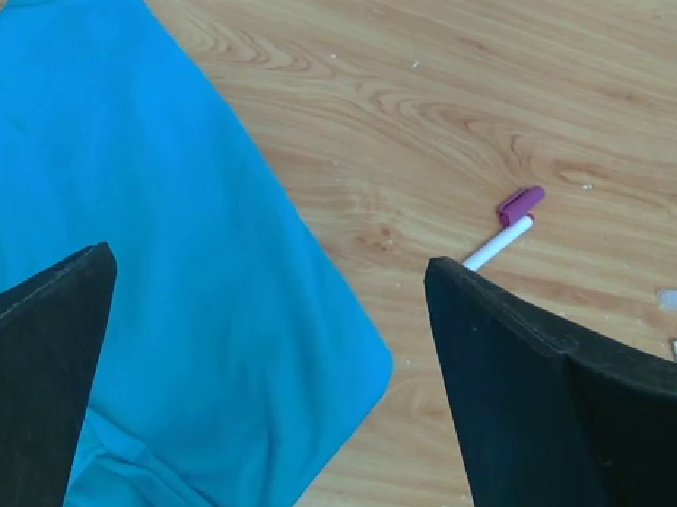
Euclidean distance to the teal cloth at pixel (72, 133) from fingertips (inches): 7.6
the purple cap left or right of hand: right
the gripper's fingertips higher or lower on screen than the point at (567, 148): lower
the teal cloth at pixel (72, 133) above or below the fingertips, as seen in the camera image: above
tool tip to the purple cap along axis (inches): 7.0
